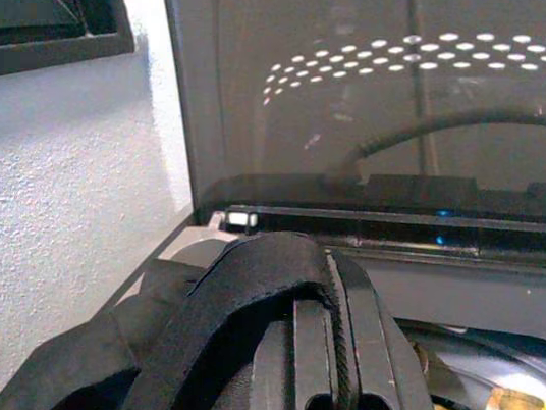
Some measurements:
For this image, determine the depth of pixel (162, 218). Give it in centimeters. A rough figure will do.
roughly 67 cm
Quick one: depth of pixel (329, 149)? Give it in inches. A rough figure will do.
roughly 14 in
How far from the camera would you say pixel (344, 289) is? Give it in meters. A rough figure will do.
roughly 0.09 m
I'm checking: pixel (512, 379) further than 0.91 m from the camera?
nope
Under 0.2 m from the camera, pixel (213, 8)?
nope
